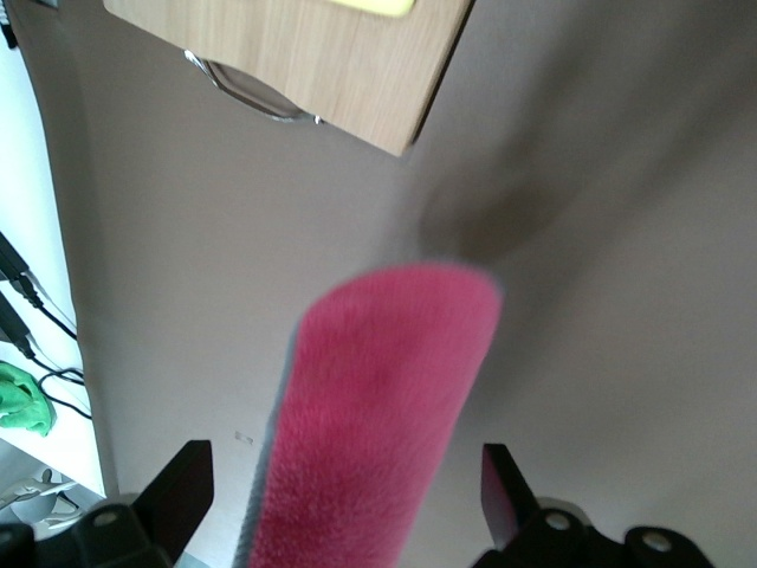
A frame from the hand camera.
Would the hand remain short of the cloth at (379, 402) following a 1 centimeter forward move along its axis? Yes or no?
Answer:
Yes
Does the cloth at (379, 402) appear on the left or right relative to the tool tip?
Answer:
Right
